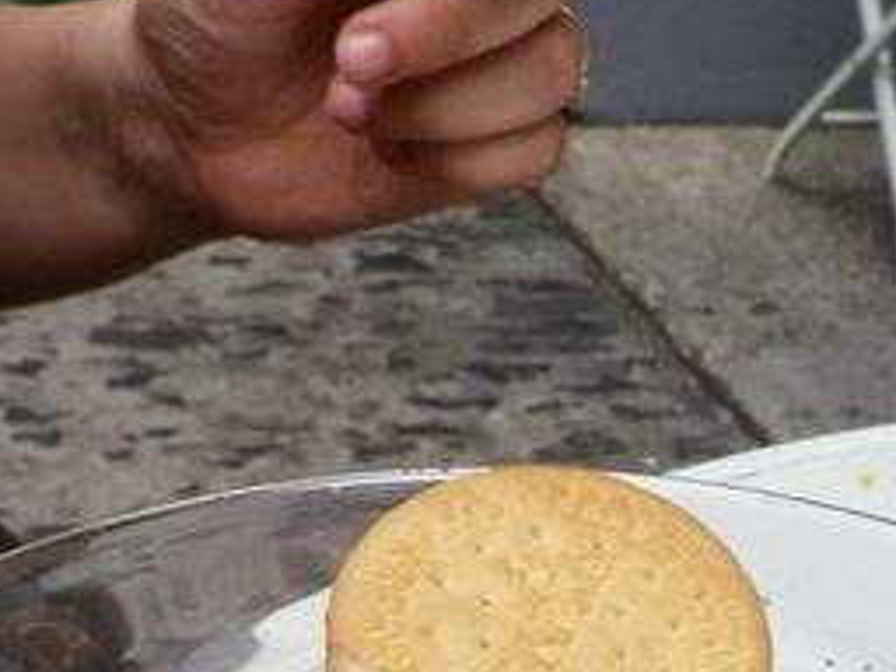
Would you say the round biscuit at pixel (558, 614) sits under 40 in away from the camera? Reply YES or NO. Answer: YES
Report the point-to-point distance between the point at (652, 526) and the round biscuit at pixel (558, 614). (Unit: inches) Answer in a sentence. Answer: The vector from the point at (652, 526) to the round biscuit at pixel (558, 614) has a length of 0.8 in.
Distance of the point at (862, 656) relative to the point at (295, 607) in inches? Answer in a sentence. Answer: The real-world distance between the point at (295, 607) and the point at (862, 656) is approximately 3.3 in.
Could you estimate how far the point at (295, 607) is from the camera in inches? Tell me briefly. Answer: The camera depth at the point at (295, 607) is 18.6 in.
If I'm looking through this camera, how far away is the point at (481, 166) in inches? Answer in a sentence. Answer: The camera is separated from the point at (481, 166) by 20.1 in.
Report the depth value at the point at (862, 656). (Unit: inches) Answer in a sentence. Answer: The camera is separated from the point at (862, 656) by 18.5 in.
